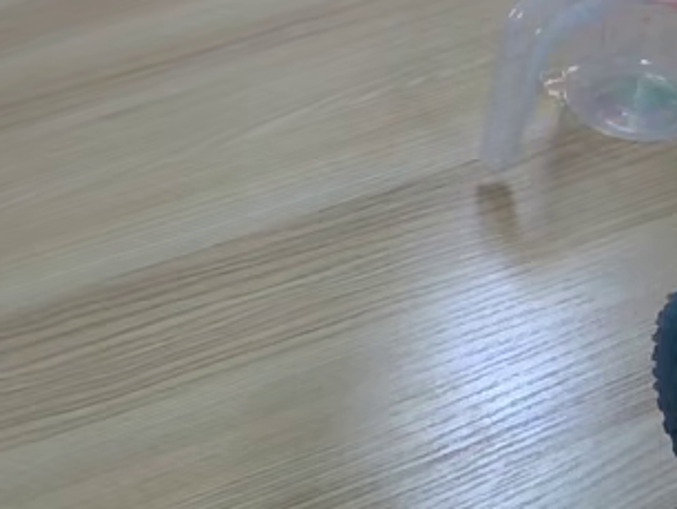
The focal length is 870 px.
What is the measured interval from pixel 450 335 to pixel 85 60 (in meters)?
0.321

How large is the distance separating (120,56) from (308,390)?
11.76 inches

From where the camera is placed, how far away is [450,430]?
33.3 centimetres

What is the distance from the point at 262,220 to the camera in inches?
16.85

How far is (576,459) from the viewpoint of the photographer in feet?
1.054

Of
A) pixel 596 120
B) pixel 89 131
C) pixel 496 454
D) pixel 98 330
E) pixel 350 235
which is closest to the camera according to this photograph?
pixel 496 454

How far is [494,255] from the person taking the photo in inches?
15.70

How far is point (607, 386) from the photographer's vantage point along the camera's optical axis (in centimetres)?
34.3

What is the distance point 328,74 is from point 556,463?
11.03 inches

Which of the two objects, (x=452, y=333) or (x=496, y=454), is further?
(x=452, y=333)

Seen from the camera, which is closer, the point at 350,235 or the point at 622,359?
the point at 622,359

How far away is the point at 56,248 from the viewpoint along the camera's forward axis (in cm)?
42.4

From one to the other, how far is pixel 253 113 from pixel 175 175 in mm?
64

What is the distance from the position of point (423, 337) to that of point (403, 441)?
5.2cm

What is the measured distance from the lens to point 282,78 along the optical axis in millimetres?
518

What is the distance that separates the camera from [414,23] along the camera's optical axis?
1.801 ft

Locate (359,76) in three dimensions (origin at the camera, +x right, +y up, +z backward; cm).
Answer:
(1.1, 10.3, -51.1)

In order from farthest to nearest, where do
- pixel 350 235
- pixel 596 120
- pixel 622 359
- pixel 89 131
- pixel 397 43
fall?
pixel 397 43, pixel 89 131, pixel 596 120, pixel 350 235, pixel 622 359

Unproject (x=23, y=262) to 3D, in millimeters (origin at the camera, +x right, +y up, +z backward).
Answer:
(-155, -4, -417)

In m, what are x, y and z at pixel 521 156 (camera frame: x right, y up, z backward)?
(0.090, 0.049, -0.447)

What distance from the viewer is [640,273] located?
0.385m

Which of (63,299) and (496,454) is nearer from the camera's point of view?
(496,454)
